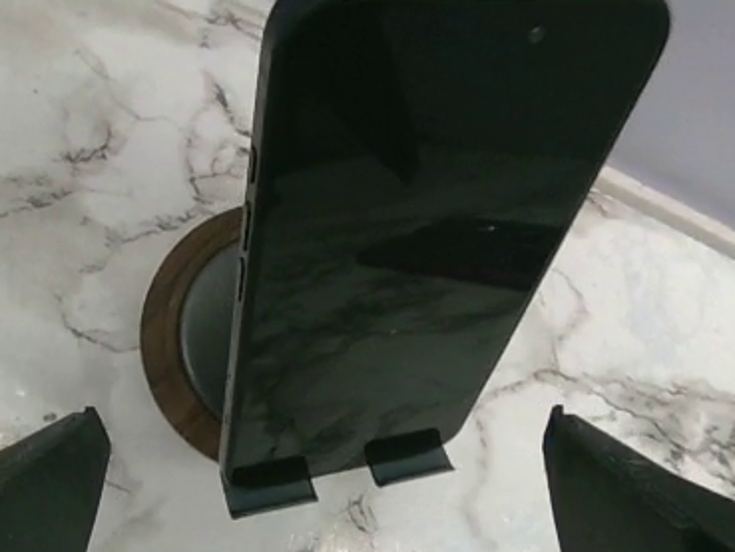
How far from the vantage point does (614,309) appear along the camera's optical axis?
0.319 m

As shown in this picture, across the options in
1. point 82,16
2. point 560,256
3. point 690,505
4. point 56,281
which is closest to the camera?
point 690,505

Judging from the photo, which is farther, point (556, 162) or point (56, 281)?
point (56, 281)

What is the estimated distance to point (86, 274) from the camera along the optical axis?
0.834 ft

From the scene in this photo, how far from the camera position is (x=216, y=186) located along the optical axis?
27.5cm

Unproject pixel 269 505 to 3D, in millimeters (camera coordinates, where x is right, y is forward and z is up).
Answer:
(-27, 213, -64)

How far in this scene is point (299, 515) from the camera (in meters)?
0.261

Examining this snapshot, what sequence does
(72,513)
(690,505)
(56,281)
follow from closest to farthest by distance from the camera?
1. (690,505)
2. (72,513)
3. (56,281)

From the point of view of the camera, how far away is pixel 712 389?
1.075 ft

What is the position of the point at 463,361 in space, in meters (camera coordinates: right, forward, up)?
(0.024, 0.196, -0.022)

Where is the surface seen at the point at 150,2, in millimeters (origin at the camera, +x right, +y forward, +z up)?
(-77, 280, 96)

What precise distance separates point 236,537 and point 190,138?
0.137 m

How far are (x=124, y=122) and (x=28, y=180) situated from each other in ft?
0.123

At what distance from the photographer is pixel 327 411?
195mm

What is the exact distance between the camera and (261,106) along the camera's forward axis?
12.2 centimetres

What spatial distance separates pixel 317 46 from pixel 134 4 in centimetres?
18.9

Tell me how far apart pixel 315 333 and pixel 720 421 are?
0.230 metres

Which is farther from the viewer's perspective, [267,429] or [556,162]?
[267,429]

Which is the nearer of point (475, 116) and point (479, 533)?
point (475, 116)

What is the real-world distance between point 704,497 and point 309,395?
10.4 centimetres

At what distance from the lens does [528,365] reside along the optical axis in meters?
0.301

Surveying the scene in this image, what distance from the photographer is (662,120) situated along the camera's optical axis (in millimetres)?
303

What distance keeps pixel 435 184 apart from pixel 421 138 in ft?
0.039
